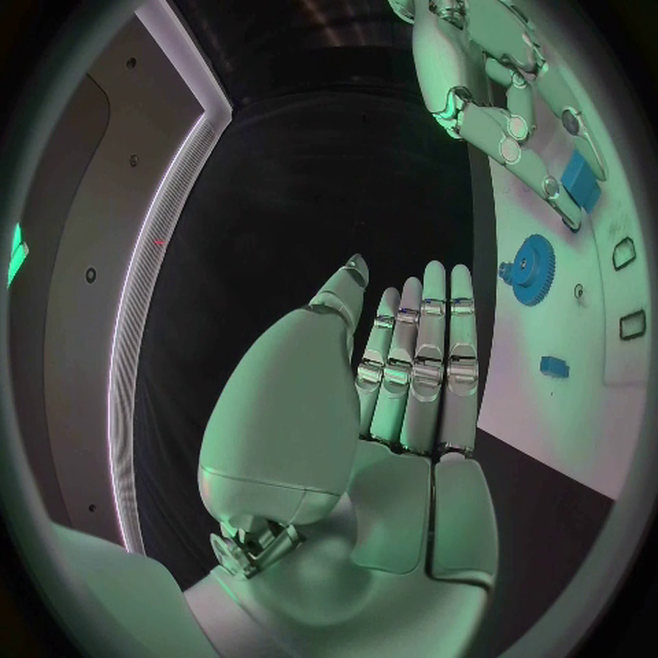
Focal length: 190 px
Prompt: Compared with the spot at pixel (248, 210), is the spot at pixel (405, 267) farther from the camera? Yes or no?
Response: No.

Prompt: Am I right that the spot at pixel (174, 343) is closer to the camera than the spot at pixel (240, 329), or not? Yes or no?
Response: No.

Prompt: What's the depth to the spot at pixel (361, 225), in cm?
Response: 64.3 centimetres.

Prompt: What distance is the spot at pixel (307, 143) from the camera at, in cm?
Response: 78.7 centimetres.

Prompt: Distance of the spot at pixel (306, 240) from camera < 50 centimetres? Yes or no?
Response: No.

Prompt: Estimate how far the spot at pixel (307, 143) lies from the spot at pixel (174, 343) in the physical scene. [cm]
Response: 113.0 centimetres.

Prompt: Any idea how far the spot at pixel (240, 329) is from the spot at pixel (248, 210), in cm?
Response: 48.8 centimetres.

